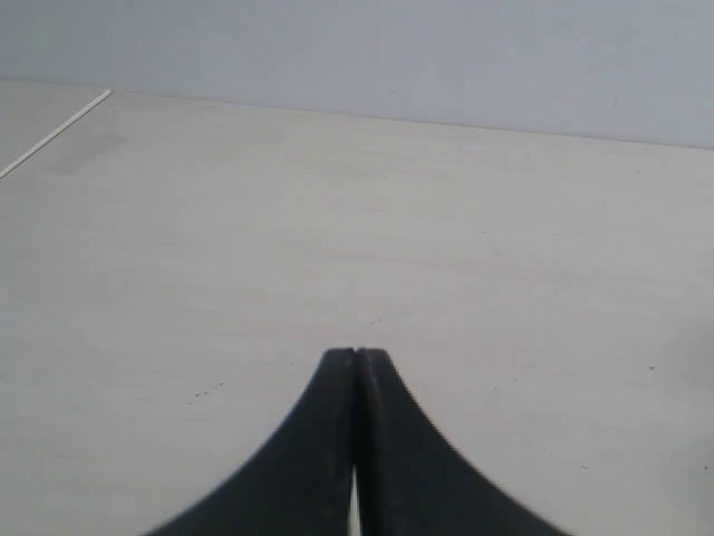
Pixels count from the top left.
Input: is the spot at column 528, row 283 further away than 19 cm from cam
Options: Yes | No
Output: Yes
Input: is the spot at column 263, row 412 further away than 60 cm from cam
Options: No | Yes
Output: No
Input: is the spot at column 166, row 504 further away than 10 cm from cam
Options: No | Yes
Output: Yes
